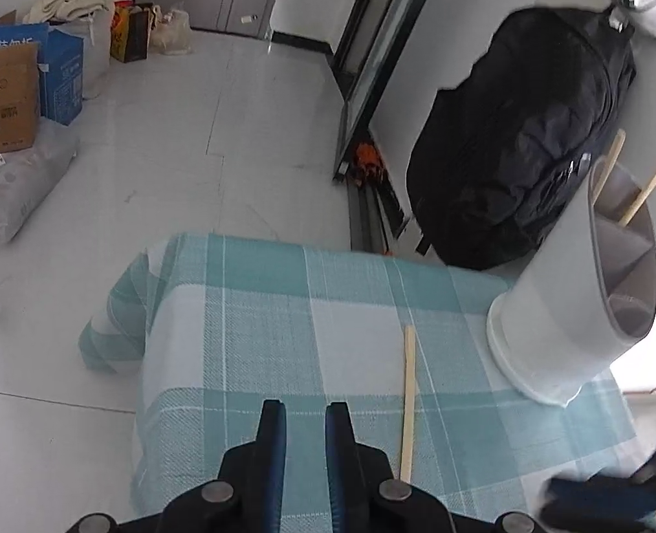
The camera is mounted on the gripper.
Estimate the real-world distance between pixel <391, 454> and pixel <262, 463>. Roughly is fine. The Euclidean distance from pixel <391, 454> to pixel <262, 463> measures 6 in.
what depth is pixel <391, 454> at
Roughly is fine. The camera sees pixel <391, 454> at a depth of 8 in.
distance camera pixel <471, 17>
Roughly is fine. The distance between the lens and pixel <471, 17> is 33 in.
Looking at this photo, is pixel <242, 158> or pixel <262, 463> farther from where the picture was taken? When pixel <242, 158> and pixel <262, 463> are compared by camera distance, the farther is pixel <242, 158>.
